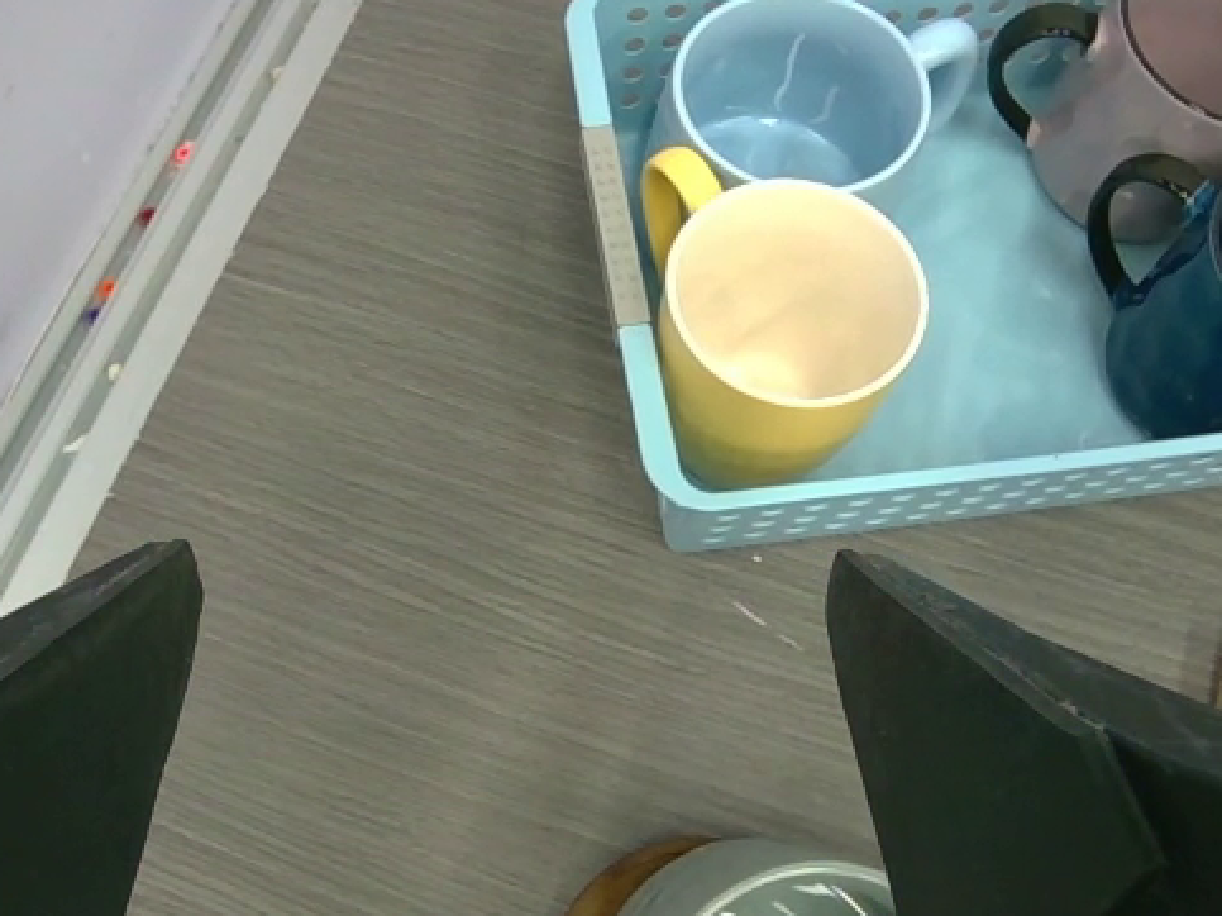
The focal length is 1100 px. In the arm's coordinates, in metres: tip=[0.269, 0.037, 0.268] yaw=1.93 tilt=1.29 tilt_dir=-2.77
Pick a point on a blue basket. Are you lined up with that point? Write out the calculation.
Blue basket: pixel (995, 433)
Where the gripper would land if lowered vertically: (521, 786)
Offset right in the picture: about 0.183 m
Offset up in the picture: about 0.130 m
Picture right, in the arm's axes = (cos(yaw), sin(yaw)) = (cos(1.93), sin(1.93)) = (-0.352, 0.936)
Picture up, in the arm's axes = (-sin(yaw), cos(yaw)) = (-0.936, -0.352)
Move = offset right * picture right + offset up * picture up = 0.183 * (-0.352, 0.936) + 0.130 * (-0.936, -0.352) = (-0.186, 0.126) m
Target = tip + move = (0.269, 0.037) + (-0.186, 0.126) = (0.083, 0.163) m
Length of the move = sqrt((-0.186)^2 + 0.126^2) = 0.225 m
Lined up (within 0.02 m)? 0.225 >= 0.02, so no
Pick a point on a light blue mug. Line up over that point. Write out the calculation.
Light blue mug: pixel (808, 97)
Where the gripper would land if lowered vertically: (521, 786)
Offset right in the picture: about 0.111 m
Offset up in the picture: about 0.250 m
Picture right, in the arm's axes = (cos(yaw), sin(yaw)) = (cos(1.93), sin(1.93)) = (-0.352, 0.936)
Picture up, in the arm's axes = (-sin(yaw), cos(yaw)) = (-0.936, -0.352)
Move = offset right * picture right + offset up * picture up = 0.111 * (-0.352, 0.936) + 0.250 * (-0.936, -0.352) = (-0.273, 0.016) m
Target = tip + move = (0.269, 0.037) + (-0.273, 0.016) = (-0.004, 0.053) m
Length of the move = sqrt((-0.273)^2 + 0.016^2) = 0.273 m
Lined up before moving (within 0.02 m)? 0.273 >= 0.02, so no
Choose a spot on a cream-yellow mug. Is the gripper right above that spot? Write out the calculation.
Cream-yellow mug: pixel (793, 317)
Where the gripper would land if lowered vertically: (521, 786)
Offset right in the picture: about 0.087 m
Offset up in the picture: about 0.133 m
Picture right, in the arm's axes = (cos(yaw), sin(yaw)) = (cos(1.93), sin(1.93)) = (-0.352, 0.936)
Picture up, in the arm's axes = (-sin(yaw), cos(yaw)) = (-0.936, -0.352)
Move = offset right * picture right + offset up * picture up = 0.087 * (-0.352, 0.936) + 0.133 * (-0.936, -0.352) = (-0.155, 0.035) m
Target = tip + move = (0.269, 0.037) + (-0.155, 0.035) = (0.114, 0.072) m
Length of the move = sqrt((-0.155)^2 + 0.035^2) = 0.159 m
Lined up (within 0.02 m)? 0.159 >= 0.02, so no
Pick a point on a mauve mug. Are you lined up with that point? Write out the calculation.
Mauve mug: pixel (1218, 72)
Where the gripper would land if lowered vertically: (521, 786)
Offset right in the picture: about 0.247 m
Offset up in the picture: about 0.232 m
Picture right, in the arm's axes = (cos(yaw), sin(yaw)) = (cos(1.93), sin(1.93)) = (-0.352, 0.936)
Picture up, in the arm's axes = (-sin(yaw), cos(yaw)) = (-0.936, -0.352)
Move = offset right * picture right + offset up * picture up = 0.247 * (-0.352, 0.936) + 0.232 * (-0.936, -0.352) = (-0.304, 0.150) m
Target = tip + move = (0.269, 0.037) + (-0.304, 0.150) = (-0.035, 0.187) m
Length of the move = sqrt((-0.304)^2 + 0.150^2) = 0.339 m
Lined up (within 0.02 m)? 0.339 >= 0.02, so no
